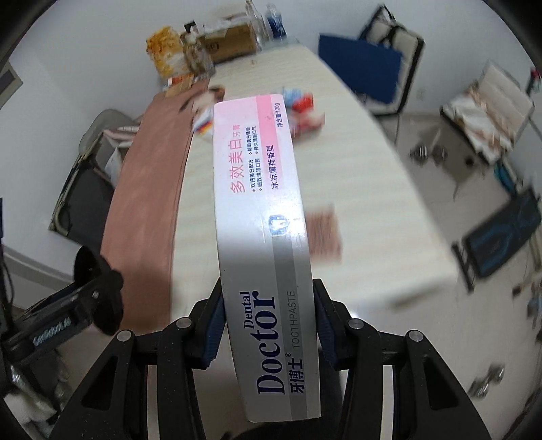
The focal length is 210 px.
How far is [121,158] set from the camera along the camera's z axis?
0.852m

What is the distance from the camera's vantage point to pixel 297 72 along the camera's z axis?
0.495 metres

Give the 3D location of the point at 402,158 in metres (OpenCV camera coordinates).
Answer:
(0.882, -0.475, 1.115)

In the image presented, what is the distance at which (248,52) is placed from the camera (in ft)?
1.999

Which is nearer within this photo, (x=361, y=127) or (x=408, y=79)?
(x=361, y=127)

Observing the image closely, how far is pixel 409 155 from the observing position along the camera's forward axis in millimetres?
1111

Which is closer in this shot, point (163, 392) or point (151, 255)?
point (163, 392)

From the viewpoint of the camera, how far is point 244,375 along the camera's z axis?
0.300ft

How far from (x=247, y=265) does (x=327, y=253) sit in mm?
202

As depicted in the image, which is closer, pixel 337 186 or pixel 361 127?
pixel 337 186

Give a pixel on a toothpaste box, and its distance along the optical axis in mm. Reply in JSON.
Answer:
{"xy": [261, 217], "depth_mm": 102}

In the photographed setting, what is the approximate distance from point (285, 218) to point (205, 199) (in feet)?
0.971

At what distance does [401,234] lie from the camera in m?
0.261

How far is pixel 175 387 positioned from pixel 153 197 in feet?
1.458

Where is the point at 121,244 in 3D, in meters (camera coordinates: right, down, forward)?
(-0.330, 0.033, 0.378)

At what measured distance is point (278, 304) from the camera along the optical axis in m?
0.096

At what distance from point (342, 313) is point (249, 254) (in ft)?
0.171

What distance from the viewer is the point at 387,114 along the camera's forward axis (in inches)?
30.98
